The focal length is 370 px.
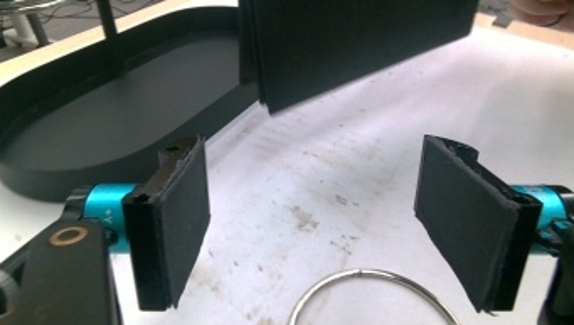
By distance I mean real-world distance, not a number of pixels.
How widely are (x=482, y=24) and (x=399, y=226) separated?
0.39 meters

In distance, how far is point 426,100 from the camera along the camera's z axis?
0.34 meters

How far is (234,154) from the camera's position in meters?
0.28

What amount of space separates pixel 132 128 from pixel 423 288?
24.2 centimetres

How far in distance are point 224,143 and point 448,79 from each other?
24.2 centimetres

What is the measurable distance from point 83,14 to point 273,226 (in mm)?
2303

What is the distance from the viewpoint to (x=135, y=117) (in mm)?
307

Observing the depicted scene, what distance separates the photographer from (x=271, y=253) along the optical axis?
0.704ft

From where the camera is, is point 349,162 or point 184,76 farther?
point 184,76

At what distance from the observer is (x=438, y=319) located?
0.19m

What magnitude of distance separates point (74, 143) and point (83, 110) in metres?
0.05

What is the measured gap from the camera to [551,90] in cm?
36.7

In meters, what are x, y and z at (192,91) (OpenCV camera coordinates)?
(-0.088, -0.066, 0.339)

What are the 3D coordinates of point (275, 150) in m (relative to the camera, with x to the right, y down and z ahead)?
(-0.009, -0.009, 0.282)

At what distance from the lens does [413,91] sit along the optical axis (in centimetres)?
35.5

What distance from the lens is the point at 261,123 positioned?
0.31 metres

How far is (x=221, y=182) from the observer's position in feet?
0.84

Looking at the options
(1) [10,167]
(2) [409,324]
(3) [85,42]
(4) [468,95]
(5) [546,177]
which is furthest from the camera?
(3) [85,42]

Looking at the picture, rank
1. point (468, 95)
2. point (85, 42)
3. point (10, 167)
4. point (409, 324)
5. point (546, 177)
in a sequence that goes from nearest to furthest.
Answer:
point (409, 324)
point (10, 167)
point (546, 177)
point (468, 95)
point (85, 42)

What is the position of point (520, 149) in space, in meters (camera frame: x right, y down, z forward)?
(0.189, -0.011, 0.296)

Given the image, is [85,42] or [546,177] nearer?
[546,177]

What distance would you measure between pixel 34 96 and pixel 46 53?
159 millimetres

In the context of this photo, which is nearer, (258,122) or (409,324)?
(409,324)
